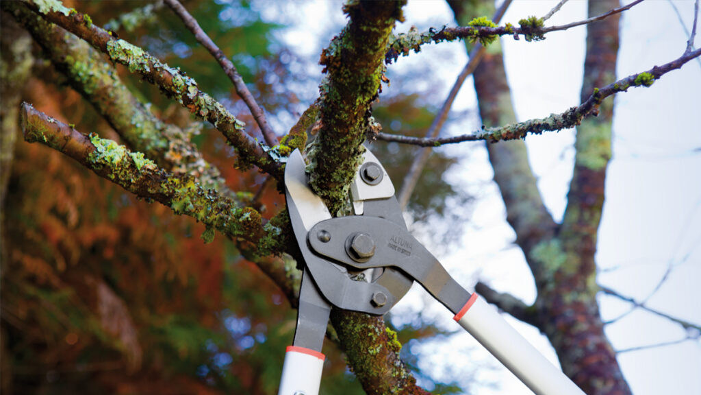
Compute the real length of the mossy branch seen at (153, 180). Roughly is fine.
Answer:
23cm.
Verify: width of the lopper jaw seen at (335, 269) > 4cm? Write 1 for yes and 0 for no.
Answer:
1
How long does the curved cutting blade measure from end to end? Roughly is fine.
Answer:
13cm.
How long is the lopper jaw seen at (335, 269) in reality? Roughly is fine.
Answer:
14cm.
